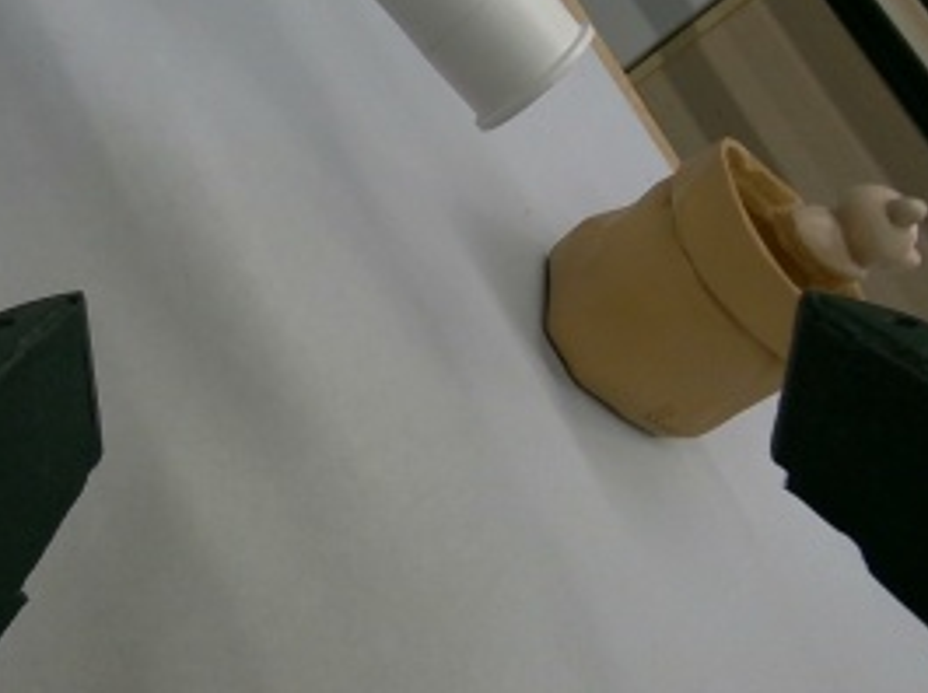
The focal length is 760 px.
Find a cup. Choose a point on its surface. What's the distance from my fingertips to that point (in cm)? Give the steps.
Where the fingertips would meet: at (430, 316), depth ≈ 11.2 cm
Cup: at (667, 313), depth ≈ 22.6 cm
Ahead = object depth - fingertip depth = 22.6 - 11.2 = 11.4 cm
Right of the fingertips ≈ 8.0 cm
Down from the fingertips ≈ 0.6 cm
Distance = sqrt(ahead^2 + right^2 + down^2) = sqrt(11.4^2 + 8.0^2 + 0.6^2) = 13.9 cm
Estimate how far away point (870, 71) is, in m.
1.174
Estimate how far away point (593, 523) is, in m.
0.225
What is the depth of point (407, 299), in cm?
22.1
